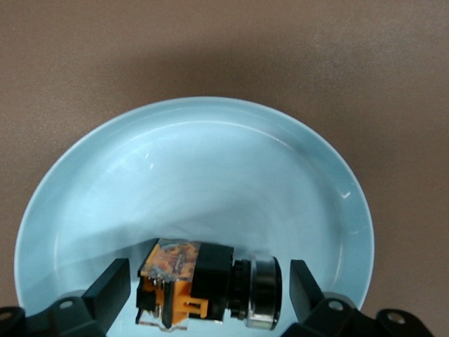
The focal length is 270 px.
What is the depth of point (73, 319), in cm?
9.5
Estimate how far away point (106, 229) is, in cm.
14.1
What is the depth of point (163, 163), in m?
0.135
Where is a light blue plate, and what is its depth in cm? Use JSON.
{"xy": [226, 171], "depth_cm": 14.1}
